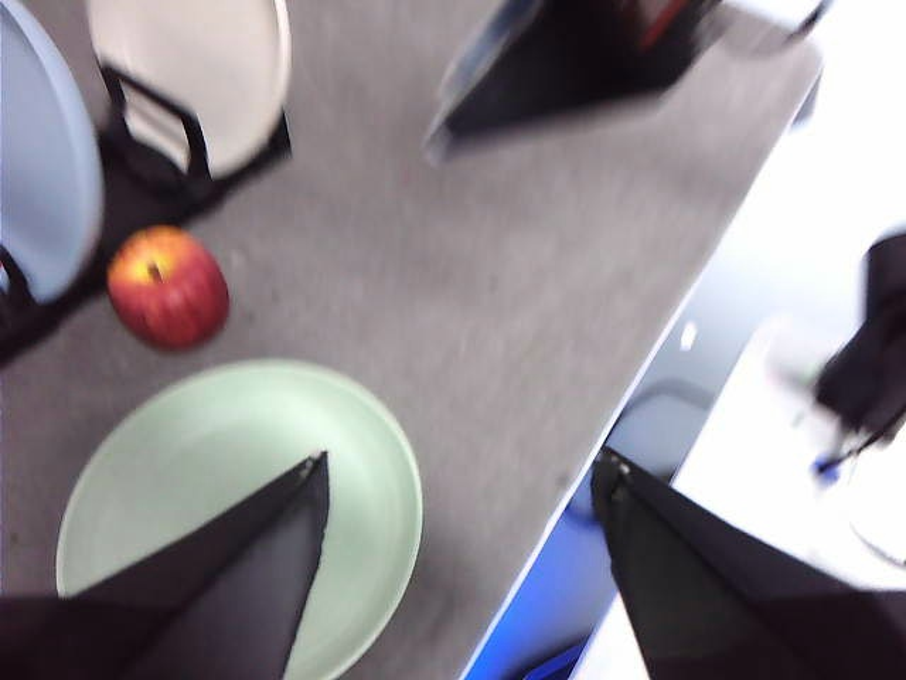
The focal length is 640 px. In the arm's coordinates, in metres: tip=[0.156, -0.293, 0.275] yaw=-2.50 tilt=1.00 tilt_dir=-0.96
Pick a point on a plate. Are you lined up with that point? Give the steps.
Plate: pixel (213, 446)
Where the gripper would land, going straight down: below the picture
Error right in the picture ≈ -0.147 m
Error up in the picture ≈ 0.135 m
Picture right, in the arm's axes = (cos(yaw), sin(yaw)) = (cos(-2.50), sin(-2.50)) = (-0.801, -0.598)
Picture up, in the arm's axes = (-sin(yaw), cos(yaw)) = (0.598, -0.801)
Move = error right × picture right + error up × picture up = -0.147 × (-0.801, -0.598) + 0.135 × (0.598, -0.801) = (0.198, -0.020) m
New position = tip + move = (0.156, -0.293) + (0.198, -0.020) = (0.354, -0.313) m
Length of the move = √(0.198² + (-0.020)²) = 0.199 m
Lined up (within 0.02 m)? 0.199 ≥ 0.02, so no
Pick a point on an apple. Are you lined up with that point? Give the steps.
Apple: pixel (167, 288)
Where the gripper would land, going straight down: below the picture
Error right in the picture ≈ -0.176 m
Error up in the picture ≈ 0.211 m
Picture right, in the arm's axes = (cos(yaw), sin(yaw)) = (cos(-2.50), sin(-2.50)) = (-0.801, -0.598)
Picture up, in the arm's axes = (-sin(yaw), cos(yaw)) = (0.598, -0.801)
Move = error right × picture right + error up × picture up = -0.176 × (-0.801, -0.598) + 0.211 × (0.598, -0.801) = (0.267, -0.064) m
New position = tip + move = (0.156, -0.293) + (0.267, -0.064) = (0.423, -0.357) m
Length of the move = √(0.267² + (-0.064)²) = 0.275 m
Lined up (within 0.02 m)? 0.275 ≥ 0.02, so no
